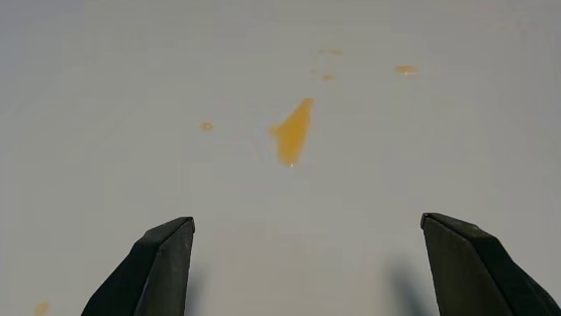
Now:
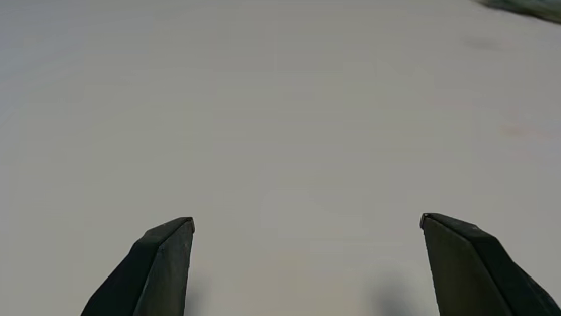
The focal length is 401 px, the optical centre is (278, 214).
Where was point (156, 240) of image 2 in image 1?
on the gripper
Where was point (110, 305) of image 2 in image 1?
on the gripper
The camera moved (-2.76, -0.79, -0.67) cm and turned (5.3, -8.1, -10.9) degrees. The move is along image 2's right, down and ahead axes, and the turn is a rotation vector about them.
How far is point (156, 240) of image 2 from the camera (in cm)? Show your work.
Same point in image 1: it moves with the camera, so can't triangulate
Depth by eye ≈ 10.1 cm
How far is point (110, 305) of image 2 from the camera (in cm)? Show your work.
Same point in image 1: it moves with the camera, so can't triangulate
Depth by eye ≈ 8.2 cm
